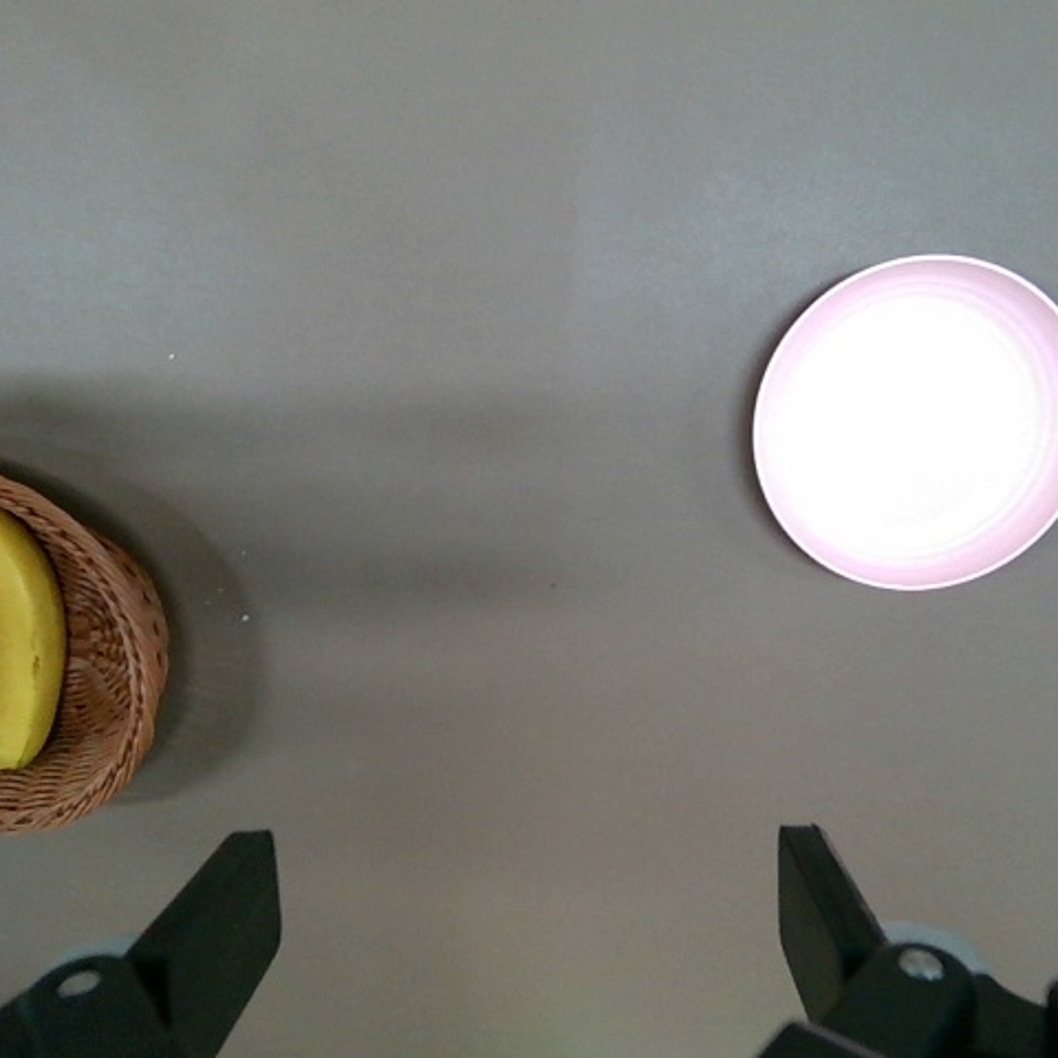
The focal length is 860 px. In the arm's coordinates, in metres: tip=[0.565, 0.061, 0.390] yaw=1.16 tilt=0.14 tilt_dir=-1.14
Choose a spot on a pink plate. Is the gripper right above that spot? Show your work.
Pink plate: pixel (924, 402)
Where the gripper would land: (620, 490)
Offset right in the image ≈ 0.184 m
Offset up in the image ≈ 0.055 m
Image right, in the arm's axes = (cos(yaw), sin(yaw)) = (cos(1.16), sin(1.16)) = (0.399, 0.917)
Image up, in the arm's axes = (-sin(yaw), cos(yaw)) = (-0.917, 0.399)
Move = offset right × image right + offset up × image up = 0.184 × (0.399, 0.917) + 0.055 × (-0.917, 0.399) = (0.023, 0.191) m
Target = tip + move = (0.565, 0.061) + (0.023, 0.191) = (0.588, 0.252) m
Length of the move = √(0.023² + 0.191²) = 0.192 m
Lined up (within 0.02 m)? 0.192 ≥ 0.02, so no
